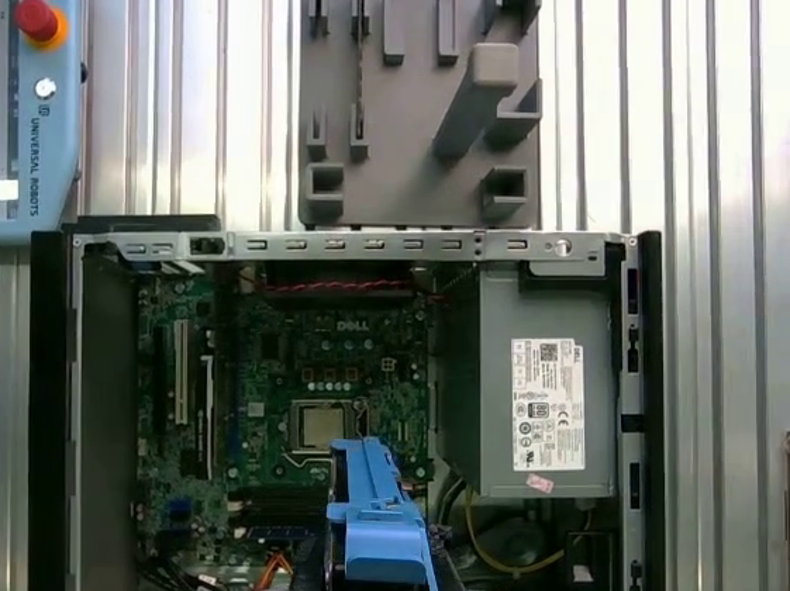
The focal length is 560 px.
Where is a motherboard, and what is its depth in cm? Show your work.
Pixel: (252, 379)
Edge pixels: (138, 420), (428, 424)
Apparent size = sqrt((428 - 138)^2 + (424 - 420)^2) = 290 px
Real size: about 24.3 cm
Depth = focal length * real size / apparent size = 560 * 24.3 / 290 = 46.9 cm
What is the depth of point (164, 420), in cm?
46.4
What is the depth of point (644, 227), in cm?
48.8
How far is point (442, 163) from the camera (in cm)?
48.3
